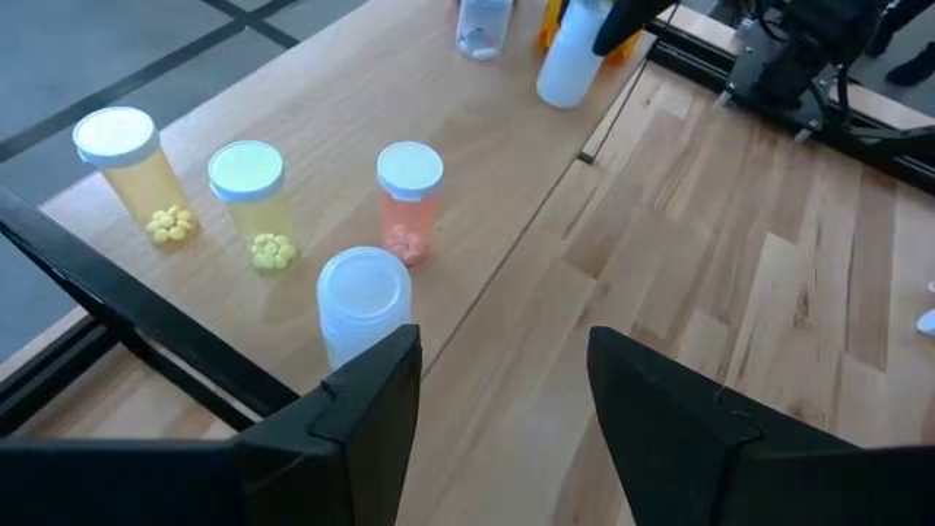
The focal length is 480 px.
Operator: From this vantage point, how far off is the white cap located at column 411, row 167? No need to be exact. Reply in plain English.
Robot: The distance from the camera to the white cap located at column 411, row 167 is 19 cm.
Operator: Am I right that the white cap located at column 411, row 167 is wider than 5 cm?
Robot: No.
